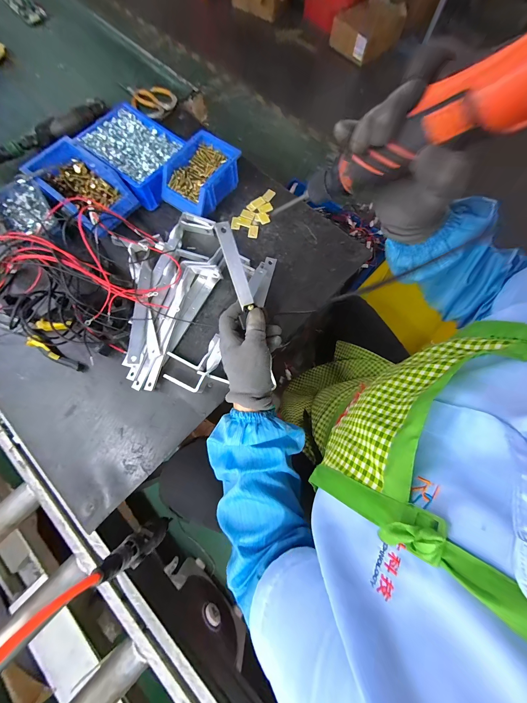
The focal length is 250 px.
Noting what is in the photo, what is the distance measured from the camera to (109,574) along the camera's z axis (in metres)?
0.284

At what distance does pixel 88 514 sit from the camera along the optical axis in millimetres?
386

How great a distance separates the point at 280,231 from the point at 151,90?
0.532 m

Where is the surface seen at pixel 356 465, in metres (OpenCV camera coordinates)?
(0.088, 0.108, 0.238)

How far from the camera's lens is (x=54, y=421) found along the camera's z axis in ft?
1.392

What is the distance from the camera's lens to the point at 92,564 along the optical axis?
0.377 m

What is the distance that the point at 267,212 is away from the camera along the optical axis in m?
0.547

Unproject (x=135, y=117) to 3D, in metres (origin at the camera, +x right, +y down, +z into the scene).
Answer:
(-0.275, -0.506, 0.541)

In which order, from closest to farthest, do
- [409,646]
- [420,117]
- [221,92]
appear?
[409,646] → [420,117] → [221,92]

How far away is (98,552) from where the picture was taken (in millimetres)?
379

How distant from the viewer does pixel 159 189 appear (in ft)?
1.736

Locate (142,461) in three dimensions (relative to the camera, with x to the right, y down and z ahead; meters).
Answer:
(-0.197, 0.180, 0.408)

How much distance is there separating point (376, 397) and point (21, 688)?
121.7 cm

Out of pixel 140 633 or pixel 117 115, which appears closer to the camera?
pixel 140 633

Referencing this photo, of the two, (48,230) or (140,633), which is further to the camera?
(48,230)

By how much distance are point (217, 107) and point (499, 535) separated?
8.561 ft

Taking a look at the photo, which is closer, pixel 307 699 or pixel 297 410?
pixel 307 699

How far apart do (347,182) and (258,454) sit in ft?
1.031

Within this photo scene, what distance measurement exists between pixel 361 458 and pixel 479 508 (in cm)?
9.3

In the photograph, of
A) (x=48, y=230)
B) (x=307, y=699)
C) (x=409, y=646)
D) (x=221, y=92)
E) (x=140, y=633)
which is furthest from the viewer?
(x=221, y=92)

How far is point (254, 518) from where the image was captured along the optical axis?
11.51 inches

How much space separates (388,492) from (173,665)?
0.430 m

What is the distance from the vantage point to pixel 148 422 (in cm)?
43.0
